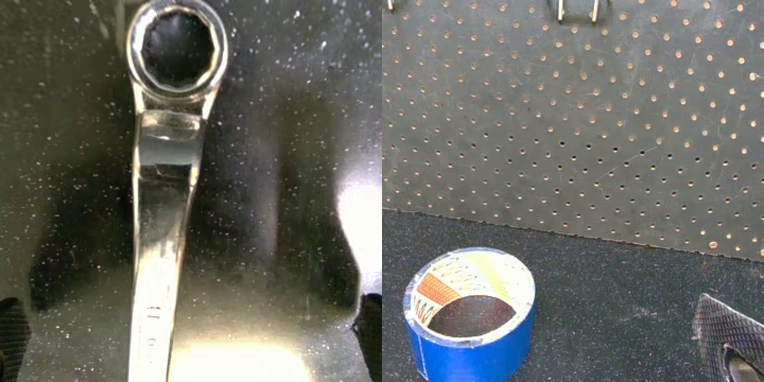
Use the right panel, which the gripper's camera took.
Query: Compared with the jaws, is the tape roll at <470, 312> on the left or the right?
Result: left
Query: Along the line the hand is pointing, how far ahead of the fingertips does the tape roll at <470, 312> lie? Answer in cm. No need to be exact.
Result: 13 cm
